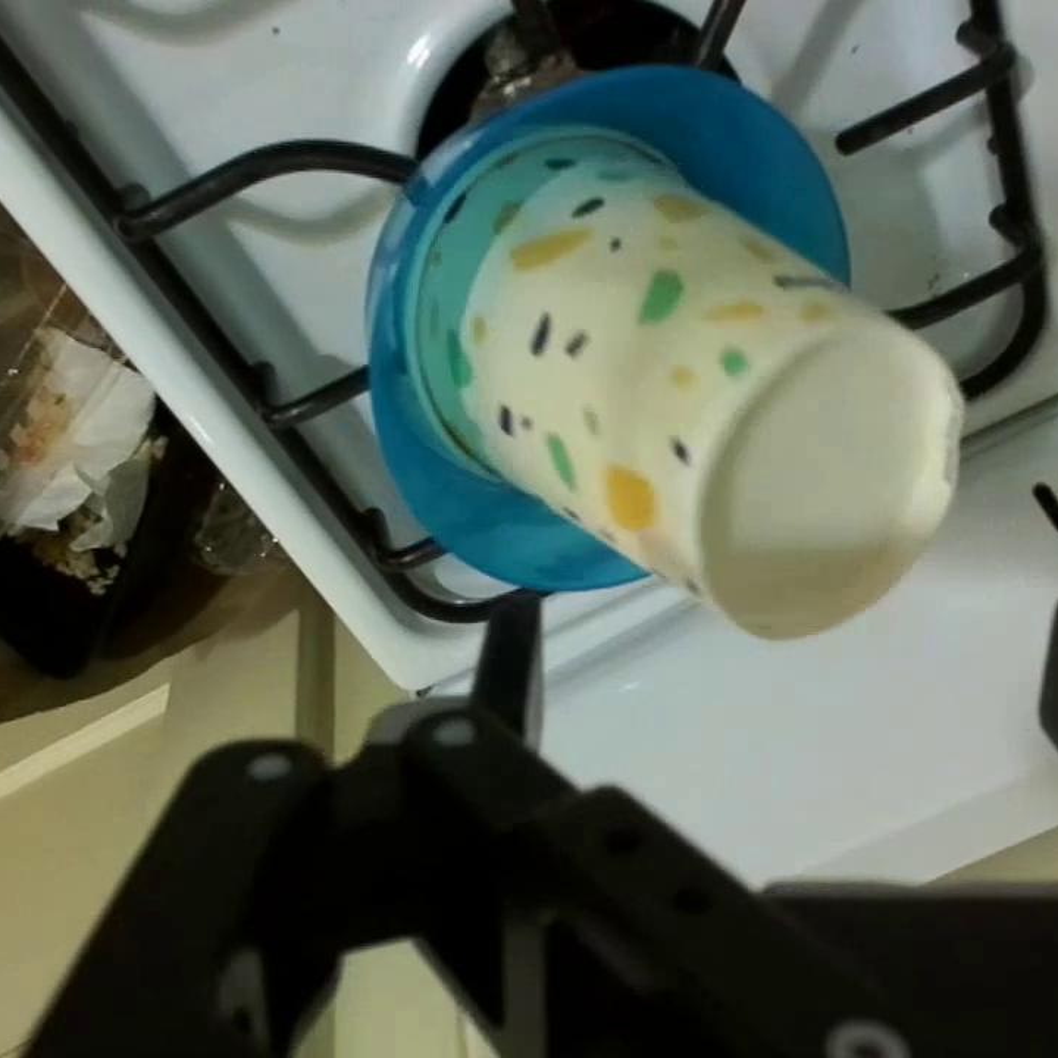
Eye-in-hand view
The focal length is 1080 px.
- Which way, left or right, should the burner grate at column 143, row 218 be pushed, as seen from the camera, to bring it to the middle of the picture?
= right
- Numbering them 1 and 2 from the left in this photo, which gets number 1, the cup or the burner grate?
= the burner grate
